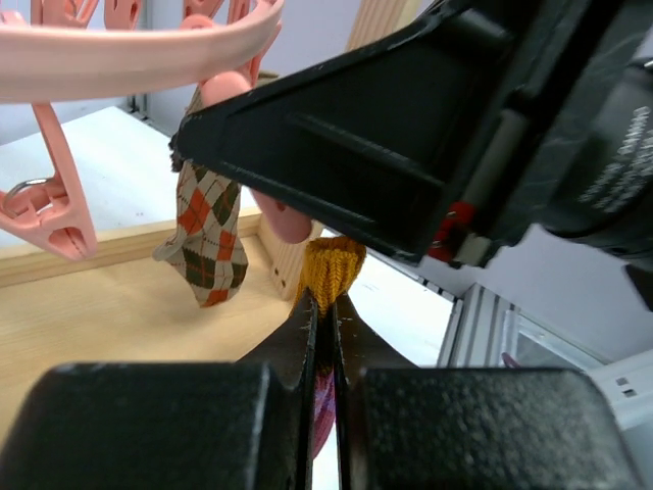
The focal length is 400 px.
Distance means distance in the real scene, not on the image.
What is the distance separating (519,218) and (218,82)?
9.6 centimetres

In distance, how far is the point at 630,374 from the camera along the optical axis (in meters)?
0.35

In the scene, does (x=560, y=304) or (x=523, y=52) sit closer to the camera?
(x=523, y=52)

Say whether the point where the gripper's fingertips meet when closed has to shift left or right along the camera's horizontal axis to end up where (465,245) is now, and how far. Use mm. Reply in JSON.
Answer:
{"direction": "right", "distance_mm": 42}

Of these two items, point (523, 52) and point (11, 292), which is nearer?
point (523, 52)

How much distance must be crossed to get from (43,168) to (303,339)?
2.143ft

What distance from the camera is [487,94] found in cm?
10.4

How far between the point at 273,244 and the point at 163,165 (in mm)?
255

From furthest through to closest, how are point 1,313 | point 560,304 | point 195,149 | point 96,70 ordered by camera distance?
point 560,304 > point 1,313 > point 195,149 > point 96,70

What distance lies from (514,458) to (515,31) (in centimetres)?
10.4

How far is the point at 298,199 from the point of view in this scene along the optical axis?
0.12 meters

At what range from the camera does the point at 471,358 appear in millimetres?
583

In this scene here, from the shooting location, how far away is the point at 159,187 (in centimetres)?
62.8

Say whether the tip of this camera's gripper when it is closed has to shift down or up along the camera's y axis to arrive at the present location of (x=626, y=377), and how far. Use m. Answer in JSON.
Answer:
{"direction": "down", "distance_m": 0.097}

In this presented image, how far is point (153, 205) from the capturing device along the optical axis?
596 mm

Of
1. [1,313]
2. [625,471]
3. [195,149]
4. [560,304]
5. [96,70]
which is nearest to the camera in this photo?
[625,471]

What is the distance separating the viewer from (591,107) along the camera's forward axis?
0.10 metres

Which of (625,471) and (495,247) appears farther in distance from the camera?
(495,247)

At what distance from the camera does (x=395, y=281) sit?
654 mm

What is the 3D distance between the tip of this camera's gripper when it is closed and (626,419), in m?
0.34

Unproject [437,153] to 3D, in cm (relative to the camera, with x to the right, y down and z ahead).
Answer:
(3.1, -2.7, 11.4)

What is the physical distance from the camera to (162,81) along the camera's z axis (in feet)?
0.36

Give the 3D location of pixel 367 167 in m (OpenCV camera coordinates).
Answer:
(0.011, -0.023, 0.115)

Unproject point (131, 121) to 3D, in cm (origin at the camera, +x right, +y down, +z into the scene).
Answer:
(-36.0, -22.8, 71.7)

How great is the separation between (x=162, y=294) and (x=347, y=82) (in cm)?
45.3

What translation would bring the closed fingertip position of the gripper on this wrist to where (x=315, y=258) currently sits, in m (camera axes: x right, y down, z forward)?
(-0.003, -0.014, -0.019)

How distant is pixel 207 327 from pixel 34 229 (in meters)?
0.38
